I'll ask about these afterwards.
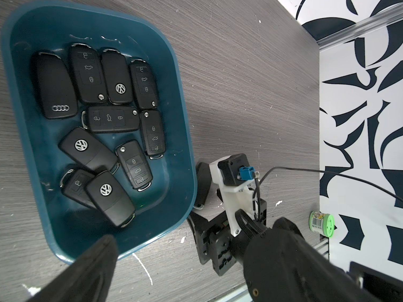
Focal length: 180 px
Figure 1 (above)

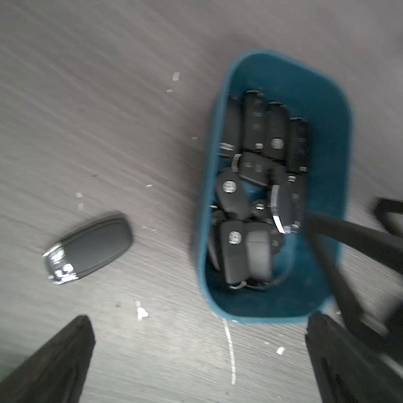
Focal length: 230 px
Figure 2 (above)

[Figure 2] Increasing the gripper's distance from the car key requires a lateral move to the left.
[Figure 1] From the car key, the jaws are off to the right as seen in the photo.
